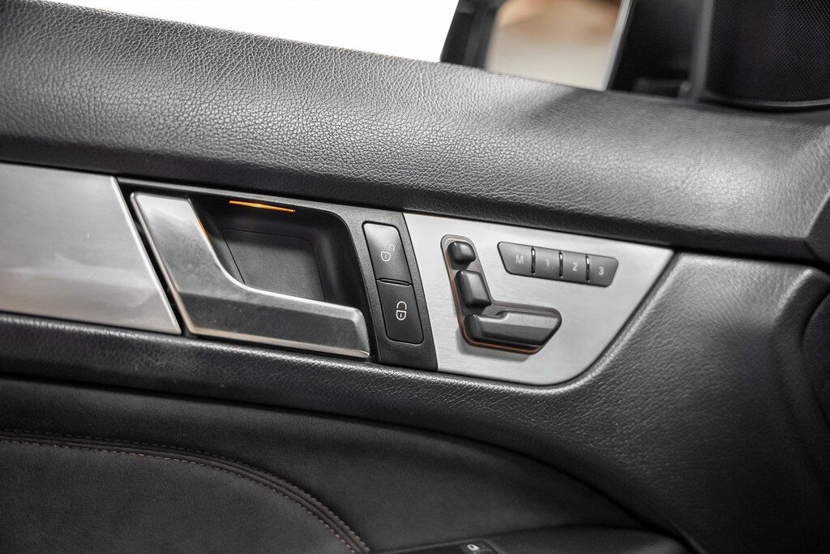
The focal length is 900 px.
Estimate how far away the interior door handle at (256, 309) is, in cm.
47.1
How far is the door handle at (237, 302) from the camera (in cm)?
47.1
